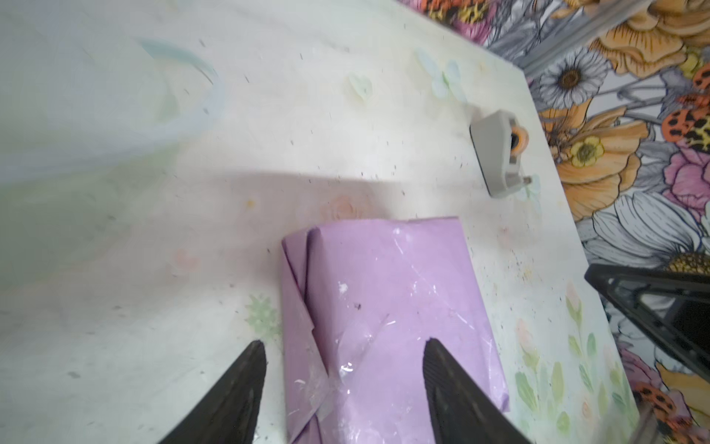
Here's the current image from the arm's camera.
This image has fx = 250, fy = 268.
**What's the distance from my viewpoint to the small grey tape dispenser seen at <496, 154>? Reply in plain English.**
The camera sees the small grey tape dispenser seen at <496, 154> at a depth of 37.7 centimetres.

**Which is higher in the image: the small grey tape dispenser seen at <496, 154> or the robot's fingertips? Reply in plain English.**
The small grey tape dispenser seen at <496, 154> is higher in the image.

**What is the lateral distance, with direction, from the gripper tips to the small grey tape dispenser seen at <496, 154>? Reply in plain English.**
Compared with the fingertips, the small grey tape dispenser seen at <496, 154> sits off to the side by 23.2 centimetres to the right.

